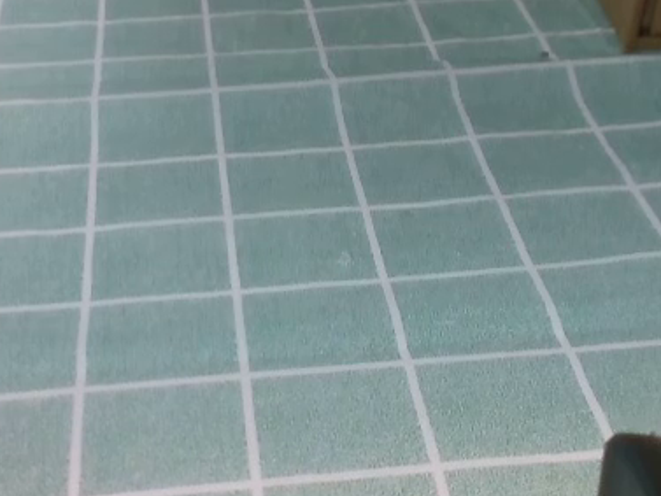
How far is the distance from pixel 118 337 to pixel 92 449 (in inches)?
1.65

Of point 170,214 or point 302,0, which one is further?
point 302,0

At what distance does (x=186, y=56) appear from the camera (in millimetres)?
432

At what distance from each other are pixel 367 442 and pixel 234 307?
6.5 centimetres

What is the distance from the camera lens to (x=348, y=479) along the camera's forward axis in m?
0.27

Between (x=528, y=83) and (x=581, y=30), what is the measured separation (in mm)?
45

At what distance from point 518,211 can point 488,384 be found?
77mm

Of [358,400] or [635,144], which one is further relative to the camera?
[635,144]

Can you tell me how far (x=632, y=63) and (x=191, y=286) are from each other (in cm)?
19.7

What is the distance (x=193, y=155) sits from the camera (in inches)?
14.93

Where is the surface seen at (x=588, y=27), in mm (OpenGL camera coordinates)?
(102, 88, -436)

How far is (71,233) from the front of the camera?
1.138 feet

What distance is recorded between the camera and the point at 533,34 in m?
0.43

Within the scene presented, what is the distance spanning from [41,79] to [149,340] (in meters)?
0.16

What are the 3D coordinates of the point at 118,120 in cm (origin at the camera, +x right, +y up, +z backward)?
(-7.9, 4.8, -39.8)

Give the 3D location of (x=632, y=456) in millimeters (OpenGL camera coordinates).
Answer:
(31, -22, -111)

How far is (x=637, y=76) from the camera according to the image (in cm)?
40.7

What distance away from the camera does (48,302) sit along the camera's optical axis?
1.057ft

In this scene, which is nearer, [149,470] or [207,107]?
[149,470]

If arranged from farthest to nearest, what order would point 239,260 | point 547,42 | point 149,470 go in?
point 547,42
point 239,260
point 149,470

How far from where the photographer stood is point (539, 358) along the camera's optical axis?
0.30m

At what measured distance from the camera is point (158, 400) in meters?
0.29

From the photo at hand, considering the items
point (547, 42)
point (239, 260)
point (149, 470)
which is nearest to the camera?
point (149, 470)
